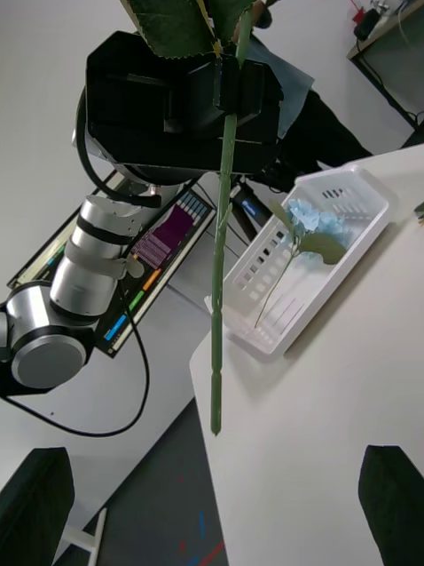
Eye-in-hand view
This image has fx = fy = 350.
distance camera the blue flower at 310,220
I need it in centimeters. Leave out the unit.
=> 64.3
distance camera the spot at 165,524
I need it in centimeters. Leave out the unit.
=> 195.6
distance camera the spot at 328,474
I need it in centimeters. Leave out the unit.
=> 40.0
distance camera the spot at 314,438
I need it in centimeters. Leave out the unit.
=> 45.0
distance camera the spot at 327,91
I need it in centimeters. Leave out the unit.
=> 222.1
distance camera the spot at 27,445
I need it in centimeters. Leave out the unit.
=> 252.0
